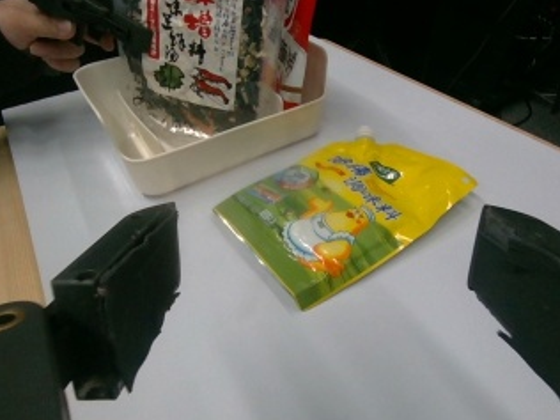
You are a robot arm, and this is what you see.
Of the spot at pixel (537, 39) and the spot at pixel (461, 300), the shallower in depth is the spot at pixel (461, 300).
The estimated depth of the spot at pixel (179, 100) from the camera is 16 inches.
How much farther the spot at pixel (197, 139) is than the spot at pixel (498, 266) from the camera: 13 inches.
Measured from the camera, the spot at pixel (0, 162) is 18 inches away.
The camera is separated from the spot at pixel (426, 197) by 13 inches.
